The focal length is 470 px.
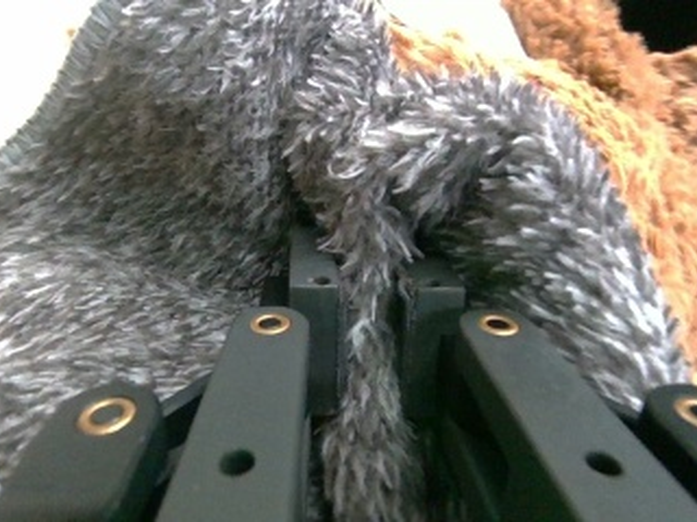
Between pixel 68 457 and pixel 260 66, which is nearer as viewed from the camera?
pixel 68 457

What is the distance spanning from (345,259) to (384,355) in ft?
0.065

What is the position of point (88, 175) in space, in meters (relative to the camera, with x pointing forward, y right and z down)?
(0.135, -0.077, -0.025)

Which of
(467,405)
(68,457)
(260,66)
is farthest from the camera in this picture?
(260,66)

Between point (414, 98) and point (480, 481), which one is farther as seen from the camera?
point (414, 98)

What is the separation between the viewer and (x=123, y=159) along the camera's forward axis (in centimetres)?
13.1

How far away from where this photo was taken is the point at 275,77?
11.1cm

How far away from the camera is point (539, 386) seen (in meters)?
0.065

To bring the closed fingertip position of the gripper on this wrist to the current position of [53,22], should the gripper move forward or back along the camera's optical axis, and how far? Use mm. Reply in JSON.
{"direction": "forward", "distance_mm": 97}

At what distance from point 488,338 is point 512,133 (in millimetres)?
39

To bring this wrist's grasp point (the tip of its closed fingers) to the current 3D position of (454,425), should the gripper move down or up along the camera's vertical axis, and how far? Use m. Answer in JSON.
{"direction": "down", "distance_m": 0.033}

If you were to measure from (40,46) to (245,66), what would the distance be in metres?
0.145

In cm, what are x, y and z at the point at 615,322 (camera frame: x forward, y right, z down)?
(8.2, 4.5, 1.1)

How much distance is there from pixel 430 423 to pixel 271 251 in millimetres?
62

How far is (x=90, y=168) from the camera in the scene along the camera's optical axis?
134 millimetres

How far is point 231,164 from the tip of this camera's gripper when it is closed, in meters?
0.037

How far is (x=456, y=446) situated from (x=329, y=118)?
0.067 m

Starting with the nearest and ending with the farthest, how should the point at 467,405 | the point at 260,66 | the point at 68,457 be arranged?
the point at 68,457
the point at 467,405
the point at 260,66

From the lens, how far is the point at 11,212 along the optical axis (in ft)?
0.450

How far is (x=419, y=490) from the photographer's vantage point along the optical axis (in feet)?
0.270

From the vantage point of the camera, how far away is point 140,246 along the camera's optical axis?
0.135 metres

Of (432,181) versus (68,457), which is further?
(432,181)

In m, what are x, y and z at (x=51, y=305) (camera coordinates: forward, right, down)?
(0.116, -0.076, 0.011)

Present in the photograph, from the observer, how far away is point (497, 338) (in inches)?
2.98

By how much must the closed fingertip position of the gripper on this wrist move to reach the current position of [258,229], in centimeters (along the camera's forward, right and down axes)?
(1.7, -2.4, -0.4)

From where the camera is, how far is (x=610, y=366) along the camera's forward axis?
8.2 centimetres
